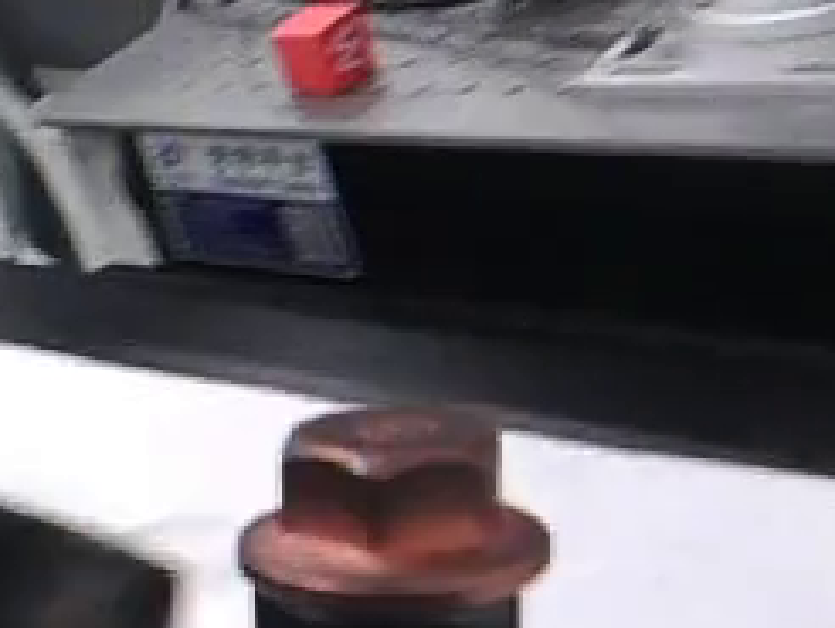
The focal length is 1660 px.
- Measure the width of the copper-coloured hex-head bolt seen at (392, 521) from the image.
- 1.7 cm
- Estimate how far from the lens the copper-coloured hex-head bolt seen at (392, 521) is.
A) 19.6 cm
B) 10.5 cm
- B
